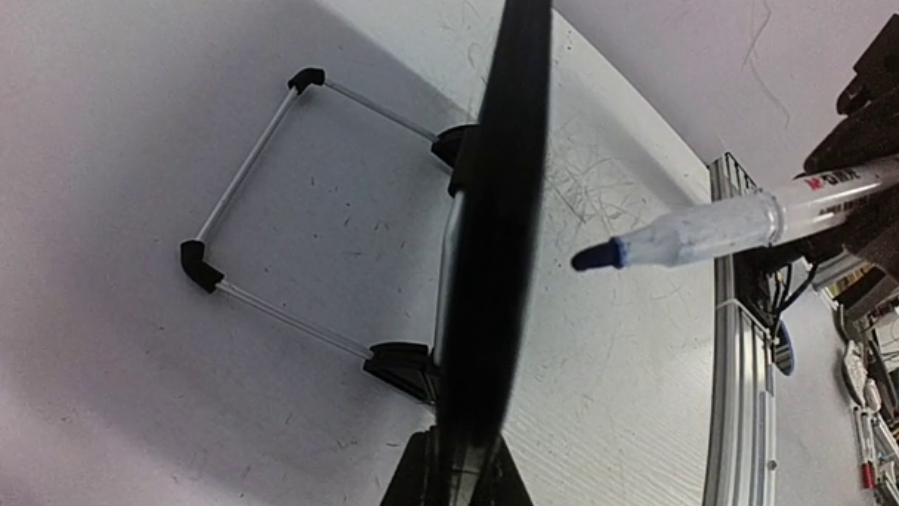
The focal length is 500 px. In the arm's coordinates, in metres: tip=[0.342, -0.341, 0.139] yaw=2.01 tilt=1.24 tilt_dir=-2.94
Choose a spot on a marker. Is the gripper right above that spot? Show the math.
Marker: pixel (813, 204)
Spot straight below the gripper: (284, 490)
Offset right in the image ≈ 0.020 m
Offset up in the image ≈ 0.021 m
Image right, in the arm's axes = (cos(yaw), sin(yaw)) = (cos(2.01), sin(2.01)) = (-0.425, 0.905)
Image up, in the arm's axes = (-sin(yaw), cos(yaw)) = (-0.905, -0.425)
Move = offset right · image right + offset up · image up = 0.020 · (-0.425, 0.905) + 0.021 · (-0.905, -0.425) = (-0.028, 0.009) m
Goal = tip + move = (0.342, -0.341) + (-0.028, 0.009) = (0.314, -0.332) m
Length of the move = √((-0.028)² + 0.009²) = 0.029 m
Lined up (within 0.02 m)? 0.029 ≥ 0.02, so no
